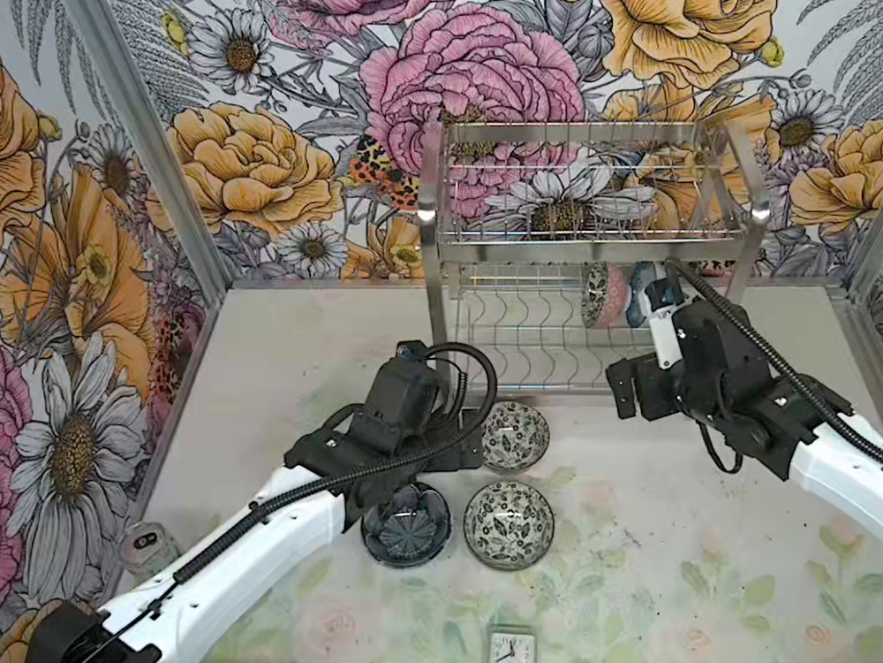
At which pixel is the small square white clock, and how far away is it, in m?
(513, 646), 0.814 m
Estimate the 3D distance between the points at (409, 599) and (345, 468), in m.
0.377
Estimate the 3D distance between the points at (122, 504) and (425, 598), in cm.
46.7
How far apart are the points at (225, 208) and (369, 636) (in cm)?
73.0
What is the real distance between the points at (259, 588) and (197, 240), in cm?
82.6
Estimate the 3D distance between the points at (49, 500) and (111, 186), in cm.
42.9
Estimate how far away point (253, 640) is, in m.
0.827
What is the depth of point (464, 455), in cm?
75.7
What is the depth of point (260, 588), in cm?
50.0
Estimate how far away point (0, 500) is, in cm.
73.3
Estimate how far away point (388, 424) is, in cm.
62.0
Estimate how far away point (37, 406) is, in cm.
79.2
